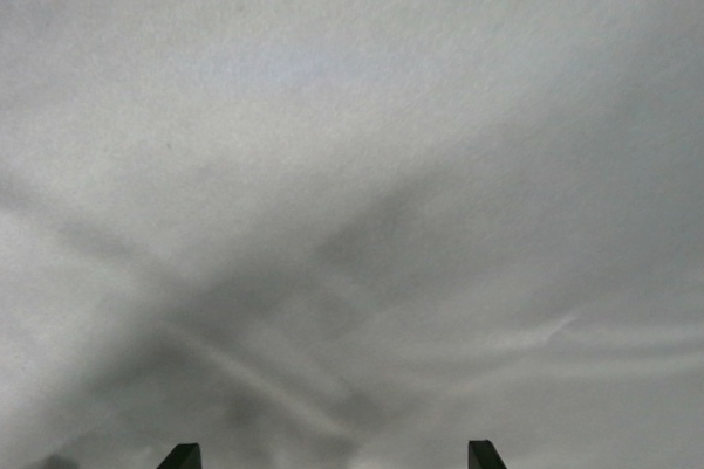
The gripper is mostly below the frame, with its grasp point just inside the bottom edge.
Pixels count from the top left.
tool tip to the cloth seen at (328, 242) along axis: 40 mm
